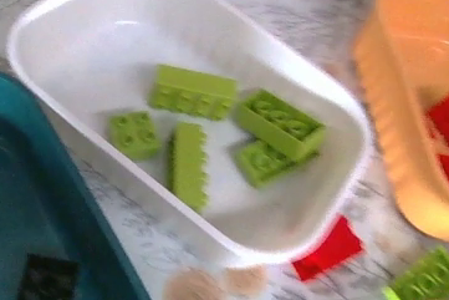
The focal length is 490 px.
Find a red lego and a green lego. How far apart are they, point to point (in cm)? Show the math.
Red lego: pixel (328, 250), depth ≈ 32.9 cm
Green lego: pixel (424, 278), depth ≈ 35.5 cm
Difference in the image plane ≈ 8.4 cm
Depth difference = 35.5 - 32.9 = 2.6 cm
Total distance = √(difference in the image plane² + depth difference²) = √(8.4² + 2.6²) = 8.8 cm
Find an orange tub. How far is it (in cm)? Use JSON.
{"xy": [399, 121], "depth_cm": 38.0}
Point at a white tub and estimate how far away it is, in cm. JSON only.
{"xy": [69, 16], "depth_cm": 36.8}
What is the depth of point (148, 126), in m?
0.357
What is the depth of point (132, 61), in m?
0.407
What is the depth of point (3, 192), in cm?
32.9
